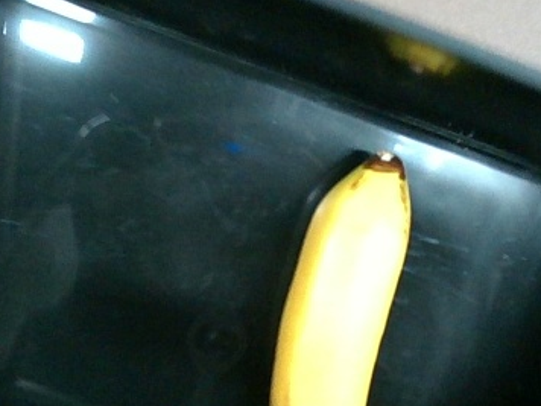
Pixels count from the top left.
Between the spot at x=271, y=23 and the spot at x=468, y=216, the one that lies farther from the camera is the spot at x=468, y=216.
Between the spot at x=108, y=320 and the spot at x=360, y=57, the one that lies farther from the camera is the spot at x=108, y=320.
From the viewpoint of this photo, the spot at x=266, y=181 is 23.7 cm away.
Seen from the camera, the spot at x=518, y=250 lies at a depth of 24.4 cm.
